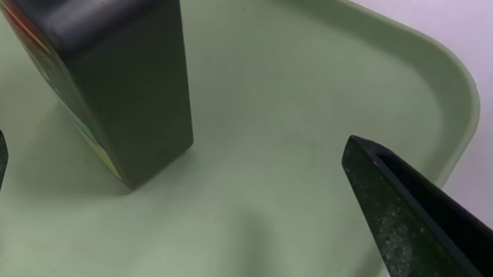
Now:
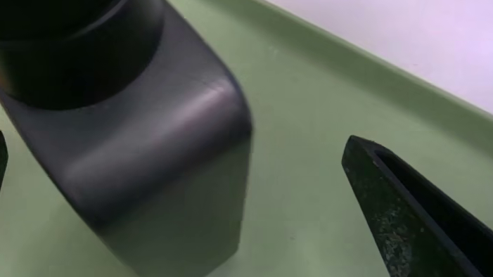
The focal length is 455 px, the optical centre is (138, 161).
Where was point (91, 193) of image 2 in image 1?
[65, 38]
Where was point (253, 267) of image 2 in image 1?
[209, 161]
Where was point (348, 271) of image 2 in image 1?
[287, 158]
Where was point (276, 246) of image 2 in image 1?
[228, 143]
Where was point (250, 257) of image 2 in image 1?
[206, 153]
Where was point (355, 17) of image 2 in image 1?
out of view
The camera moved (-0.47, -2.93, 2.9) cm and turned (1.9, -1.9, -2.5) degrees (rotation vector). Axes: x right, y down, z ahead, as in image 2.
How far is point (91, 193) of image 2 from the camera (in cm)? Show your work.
Match in image 1: (65, 38)
Lens distortion: small
Corrected for the turn = (65, 38) rotated by (-1.9, 1.9, 2.5) degrees = (86, 52)
Shift in y = 52 - 193 = -141 px
Pixels from centre = 52 - 161 = -109 px
Depth = (focal length * move down - pixels from centre * move ahead) / shift = (455 * (-2.93) - (-109) * 2.9) / (-141) = (-1333.15 - (-316.1)) / (-141) = -1017.05 / (-141) = 7.2 cm
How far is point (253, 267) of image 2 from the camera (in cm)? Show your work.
Match in image 1: (209, 161)
Lens distortion: small
Corrected for the turn = (209, 161) rotated by (-1.9, 1.9, 2.5) degrees = (224, 180)
Shift in y = 180 - 267 = -87 px
Pixels from centre = 180 - 161 = 19 px
Depth = (focal length * move down - pixels from centre * move ahead) / shift = (455 * (-2.93) - 19 * 2.9) / (-87) = (-1333.15 - 55.1) / (-87) = -1388.25 / (-87) = 16.0 cm
